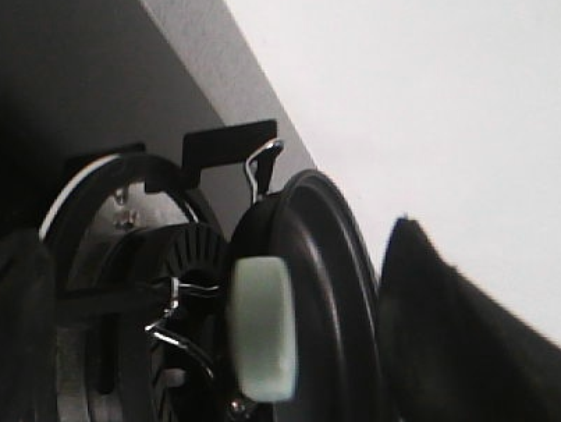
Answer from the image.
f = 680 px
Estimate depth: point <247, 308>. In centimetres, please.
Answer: 16.4 centimetres
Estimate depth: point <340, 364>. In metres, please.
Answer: 0.354 metres
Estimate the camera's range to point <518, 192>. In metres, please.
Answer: 0.685 metres
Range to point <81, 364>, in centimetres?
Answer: 25.0 centimetres
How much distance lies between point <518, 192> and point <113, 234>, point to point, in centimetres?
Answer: 50.3 centimetres
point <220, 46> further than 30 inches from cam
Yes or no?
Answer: No
